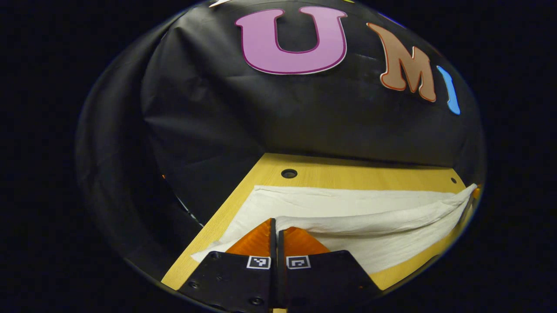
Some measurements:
how much further back is the point at [378, 166] compared to the point at [238, 217]
a) 14.6 centimeters
b) 30.0 centimeters
=> a
How far from the camera would you say the point at [263, 188] is?
a) 38.5 centimeters
b) 21.9 centimeters
c) 67.8 centimeters
d) 12.4 centimeters
=> a
depth of the point at [253, 202]
a) 16.3 centimeters
b) 33.7 centimeters
=> b
How much extra distance from the camera does the point at [222, 183] have compared with the point at [375, 85]?
a) 31.0 centimeters
b) 18.6 centimeters
=> a
